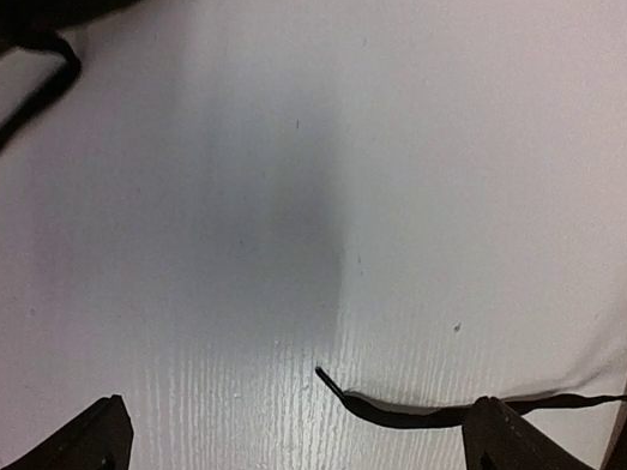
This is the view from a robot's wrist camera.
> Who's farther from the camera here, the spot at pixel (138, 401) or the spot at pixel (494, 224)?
the spot at pixel (494, 224)
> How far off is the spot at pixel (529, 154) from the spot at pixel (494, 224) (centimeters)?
4.7 cm
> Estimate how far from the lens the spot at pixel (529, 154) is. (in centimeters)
19.9 cm
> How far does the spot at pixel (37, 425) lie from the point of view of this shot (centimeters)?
15.4 cm
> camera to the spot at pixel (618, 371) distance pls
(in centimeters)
21.9 cm
